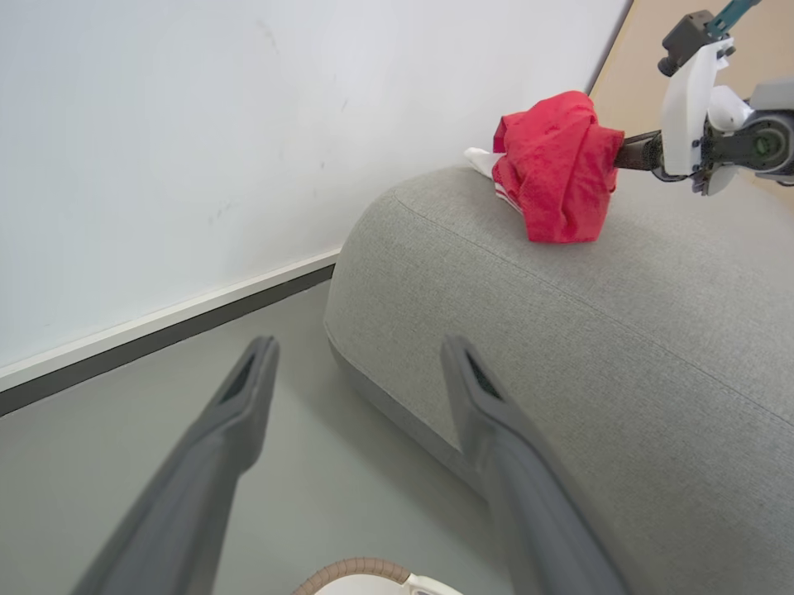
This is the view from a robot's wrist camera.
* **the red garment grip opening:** 10.5 centimeters.
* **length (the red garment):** 15.3 centimeters.
